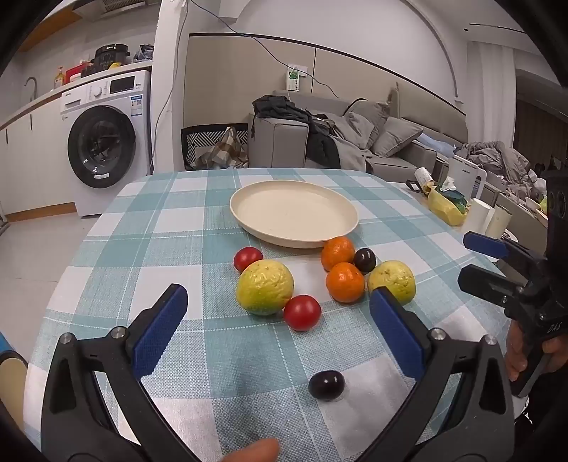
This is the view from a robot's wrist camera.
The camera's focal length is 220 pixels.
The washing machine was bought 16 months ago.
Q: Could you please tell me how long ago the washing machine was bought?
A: The washing machine was bought 16 months ago.
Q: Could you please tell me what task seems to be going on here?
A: The gripper seems to be picking up round, fruit-like items, perhaps to put them on the plate.
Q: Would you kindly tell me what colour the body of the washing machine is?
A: The body of the washing machine is white.
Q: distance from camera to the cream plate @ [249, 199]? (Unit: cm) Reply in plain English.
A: The depth is 36.3 centimeters.
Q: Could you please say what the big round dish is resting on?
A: It is resting on a table covered with a checked tablecloth.
